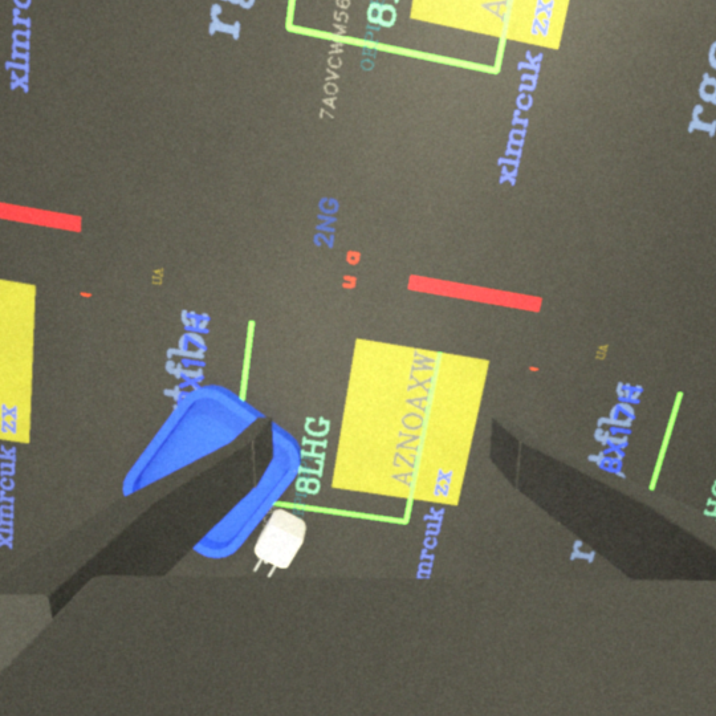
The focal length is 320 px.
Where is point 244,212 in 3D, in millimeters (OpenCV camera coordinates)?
(-89, -113, 249)

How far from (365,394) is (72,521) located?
0.280m

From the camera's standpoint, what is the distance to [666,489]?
289 millimetres

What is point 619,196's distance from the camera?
0.255 metres

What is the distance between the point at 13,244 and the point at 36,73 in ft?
0.410

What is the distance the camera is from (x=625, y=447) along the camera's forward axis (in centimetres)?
28.2

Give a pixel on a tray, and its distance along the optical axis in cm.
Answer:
(204, 434), 26.9 cm

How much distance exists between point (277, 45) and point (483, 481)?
38.3 centimetres

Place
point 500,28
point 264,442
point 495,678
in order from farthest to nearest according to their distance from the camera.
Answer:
point 500,28
point 264,442
point 495,678

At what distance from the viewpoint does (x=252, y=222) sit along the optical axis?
0.822ft

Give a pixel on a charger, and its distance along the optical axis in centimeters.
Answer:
(280,540), 25.5 centimeters

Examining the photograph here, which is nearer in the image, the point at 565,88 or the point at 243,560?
the point at 565,88

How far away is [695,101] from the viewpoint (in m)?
0.247

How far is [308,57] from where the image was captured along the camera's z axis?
23.6 cm

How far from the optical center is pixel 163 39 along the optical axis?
0.233m

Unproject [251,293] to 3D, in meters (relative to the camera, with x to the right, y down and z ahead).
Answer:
(-0.086, -0.052, 0.258)

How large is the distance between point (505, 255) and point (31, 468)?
43.6cm

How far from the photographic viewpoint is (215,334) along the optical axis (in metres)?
0.261

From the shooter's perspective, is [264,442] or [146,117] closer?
[264,442]
